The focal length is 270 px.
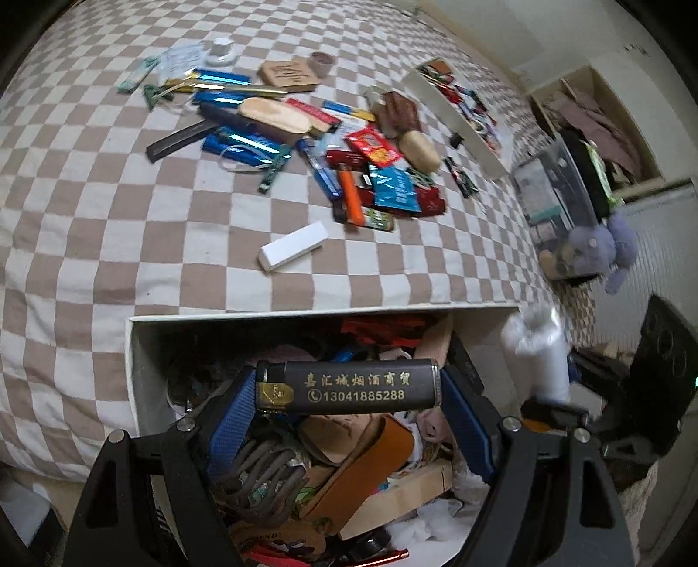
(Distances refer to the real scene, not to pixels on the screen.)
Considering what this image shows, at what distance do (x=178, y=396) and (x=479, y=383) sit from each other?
0.277m

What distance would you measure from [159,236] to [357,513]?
28.5 cm

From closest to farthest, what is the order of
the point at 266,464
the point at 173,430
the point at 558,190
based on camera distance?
the point at 173,430, the point at 266,464, the point at 558,190

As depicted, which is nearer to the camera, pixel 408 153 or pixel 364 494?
pixel 364 494

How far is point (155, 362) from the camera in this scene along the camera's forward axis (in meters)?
0.121

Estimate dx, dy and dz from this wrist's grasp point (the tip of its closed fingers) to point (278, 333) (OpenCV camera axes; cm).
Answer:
(-4.3, -1.3, 3.3)

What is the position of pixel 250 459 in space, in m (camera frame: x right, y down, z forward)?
(-0.058, 0.096, 0.133)

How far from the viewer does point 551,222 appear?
51.8cm

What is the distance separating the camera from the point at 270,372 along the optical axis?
10.9 centimetres

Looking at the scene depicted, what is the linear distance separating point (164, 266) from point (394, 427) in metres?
0.221

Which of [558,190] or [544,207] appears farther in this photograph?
[544,207]

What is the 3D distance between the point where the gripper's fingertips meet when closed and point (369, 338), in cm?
7.5

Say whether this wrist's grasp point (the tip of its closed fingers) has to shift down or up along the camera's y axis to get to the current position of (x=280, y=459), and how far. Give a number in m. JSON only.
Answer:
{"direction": "down", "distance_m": 0.068}

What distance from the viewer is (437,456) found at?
227 mm

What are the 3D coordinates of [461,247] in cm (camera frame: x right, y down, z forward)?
(17.6, -8.0, 38.2)

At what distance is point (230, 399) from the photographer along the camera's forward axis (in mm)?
87

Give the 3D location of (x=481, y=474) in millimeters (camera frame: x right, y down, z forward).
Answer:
(41, 53, 61)

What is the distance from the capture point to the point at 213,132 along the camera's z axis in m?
0.217

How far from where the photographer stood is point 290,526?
146 mm

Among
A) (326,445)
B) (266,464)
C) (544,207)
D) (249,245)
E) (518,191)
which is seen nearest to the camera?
(266,464)

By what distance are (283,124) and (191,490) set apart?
0.308m

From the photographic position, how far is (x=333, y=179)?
0.915 ft

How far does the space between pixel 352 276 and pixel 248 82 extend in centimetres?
29.2

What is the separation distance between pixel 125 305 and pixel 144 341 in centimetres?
9.7

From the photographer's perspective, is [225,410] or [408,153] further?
[408,153]

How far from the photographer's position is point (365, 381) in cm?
10.9

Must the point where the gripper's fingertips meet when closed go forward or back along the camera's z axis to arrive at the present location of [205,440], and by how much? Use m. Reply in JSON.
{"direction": "back", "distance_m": 0.065}
